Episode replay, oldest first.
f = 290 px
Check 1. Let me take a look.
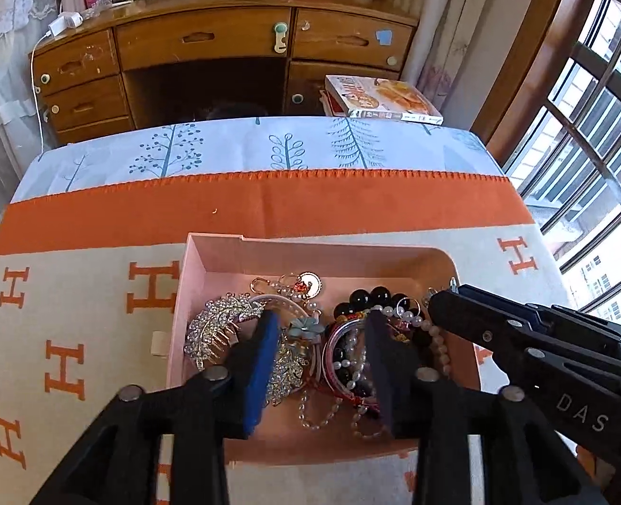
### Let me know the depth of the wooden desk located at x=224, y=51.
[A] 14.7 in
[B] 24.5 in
B

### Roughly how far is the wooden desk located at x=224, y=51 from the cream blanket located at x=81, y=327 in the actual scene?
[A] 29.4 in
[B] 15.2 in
A

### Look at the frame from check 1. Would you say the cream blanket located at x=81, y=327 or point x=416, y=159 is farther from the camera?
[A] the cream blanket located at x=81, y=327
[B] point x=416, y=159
B

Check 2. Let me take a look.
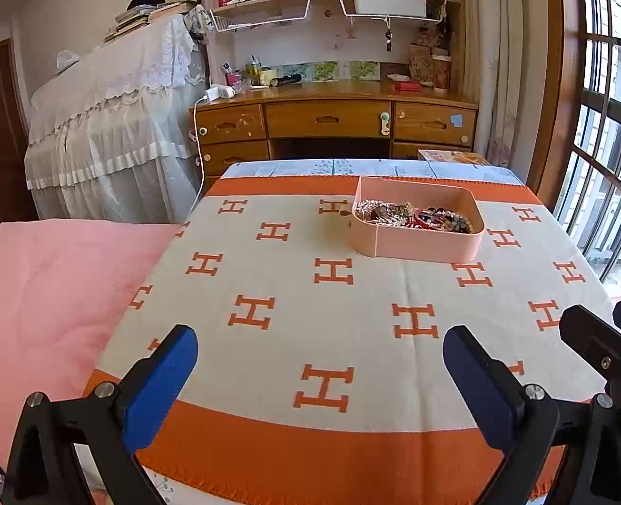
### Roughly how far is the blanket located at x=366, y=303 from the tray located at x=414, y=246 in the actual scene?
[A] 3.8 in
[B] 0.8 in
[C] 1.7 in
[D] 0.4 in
A

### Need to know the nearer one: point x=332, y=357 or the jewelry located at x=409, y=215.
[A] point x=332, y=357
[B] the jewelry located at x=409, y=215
A

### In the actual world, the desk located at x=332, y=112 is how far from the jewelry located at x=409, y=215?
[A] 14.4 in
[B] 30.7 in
B

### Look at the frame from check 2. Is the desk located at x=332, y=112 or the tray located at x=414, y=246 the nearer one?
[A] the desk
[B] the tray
B

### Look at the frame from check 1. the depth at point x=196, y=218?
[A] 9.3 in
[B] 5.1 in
A

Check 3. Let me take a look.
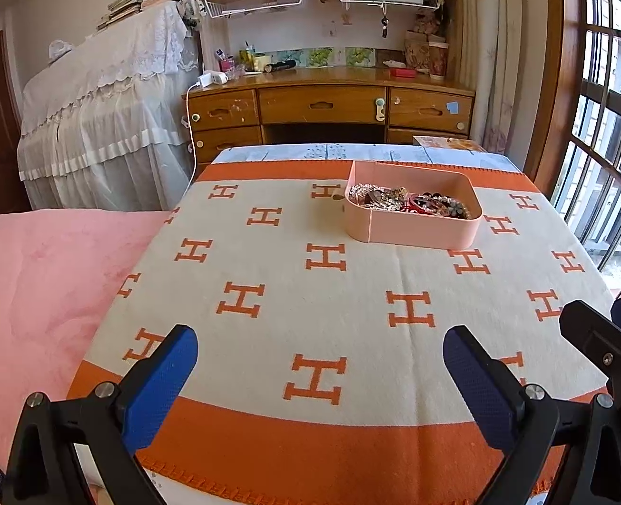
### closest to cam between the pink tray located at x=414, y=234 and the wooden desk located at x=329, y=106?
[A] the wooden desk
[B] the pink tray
B

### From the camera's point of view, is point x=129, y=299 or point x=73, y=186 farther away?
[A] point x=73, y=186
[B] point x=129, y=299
A

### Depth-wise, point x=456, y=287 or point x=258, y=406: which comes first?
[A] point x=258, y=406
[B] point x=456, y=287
A

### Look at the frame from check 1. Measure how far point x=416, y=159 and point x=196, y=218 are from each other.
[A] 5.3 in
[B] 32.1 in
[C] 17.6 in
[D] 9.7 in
D

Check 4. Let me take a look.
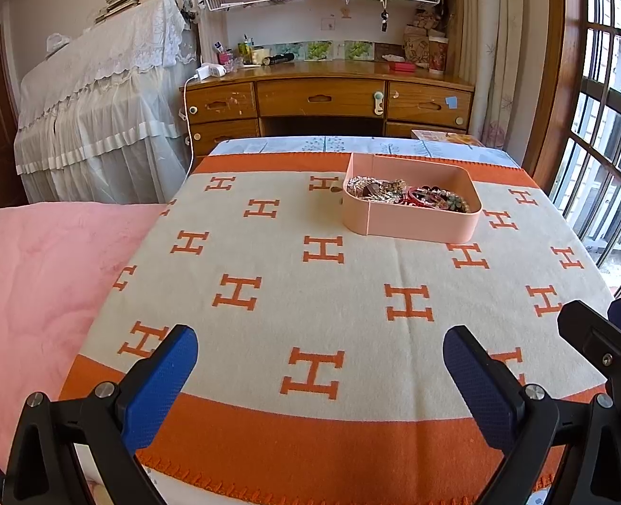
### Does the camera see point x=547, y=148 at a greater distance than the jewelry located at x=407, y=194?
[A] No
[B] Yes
B

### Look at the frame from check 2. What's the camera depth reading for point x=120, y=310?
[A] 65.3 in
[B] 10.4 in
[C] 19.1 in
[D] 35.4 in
C

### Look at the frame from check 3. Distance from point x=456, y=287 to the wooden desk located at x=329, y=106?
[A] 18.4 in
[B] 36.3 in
B

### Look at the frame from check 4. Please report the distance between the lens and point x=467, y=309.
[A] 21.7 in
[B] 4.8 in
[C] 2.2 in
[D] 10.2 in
D

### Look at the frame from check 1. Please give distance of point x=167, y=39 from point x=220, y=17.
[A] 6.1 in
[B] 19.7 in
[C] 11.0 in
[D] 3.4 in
A

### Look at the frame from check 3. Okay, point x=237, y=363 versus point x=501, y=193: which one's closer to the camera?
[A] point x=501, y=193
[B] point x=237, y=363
B

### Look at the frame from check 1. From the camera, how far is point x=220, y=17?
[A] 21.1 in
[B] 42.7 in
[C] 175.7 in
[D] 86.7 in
A

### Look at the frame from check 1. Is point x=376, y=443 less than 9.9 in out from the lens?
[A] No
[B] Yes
B

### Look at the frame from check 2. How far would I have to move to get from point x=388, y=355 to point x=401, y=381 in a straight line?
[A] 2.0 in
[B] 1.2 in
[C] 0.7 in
B

